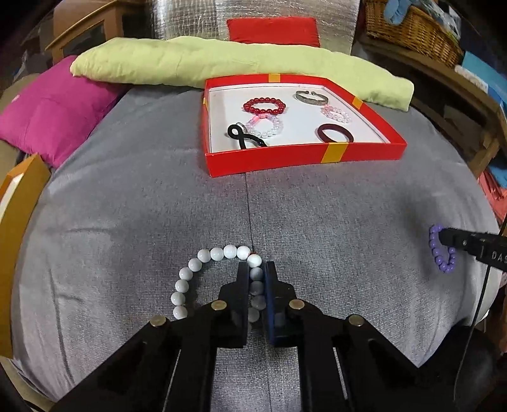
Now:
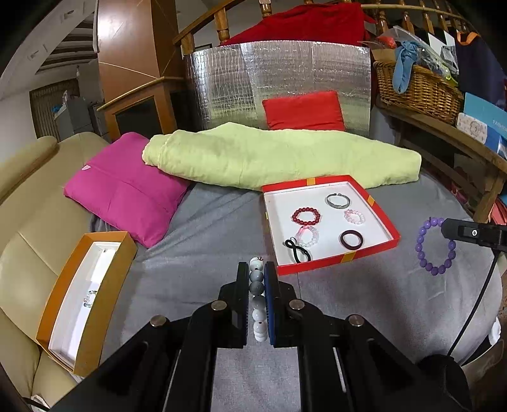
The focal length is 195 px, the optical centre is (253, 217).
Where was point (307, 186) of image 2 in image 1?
[269, 83]
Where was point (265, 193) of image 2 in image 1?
[211, 89]
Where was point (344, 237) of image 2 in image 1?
[324, 131]
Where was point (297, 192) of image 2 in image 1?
[255, 88]
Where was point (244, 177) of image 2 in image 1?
[183, 66]
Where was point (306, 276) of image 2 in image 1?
[261, 178]
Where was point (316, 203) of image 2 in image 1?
[280, 96]
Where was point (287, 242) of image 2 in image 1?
[231, 131]
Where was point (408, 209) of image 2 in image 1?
[402, 129]
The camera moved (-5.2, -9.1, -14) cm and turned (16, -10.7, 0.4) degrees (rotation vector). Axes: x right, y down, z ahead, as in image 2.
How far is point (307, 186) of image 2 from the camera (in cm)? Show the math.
In image 1: (269, 83)
Lens distortion: too large to triangulate
Depth by eye: about 52.5 cm
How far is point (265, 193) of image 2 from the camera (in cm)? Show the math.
In image 1: (211, 89)
Lens distortion: too large to triangulate
Depth by eye: about 52.8 cm
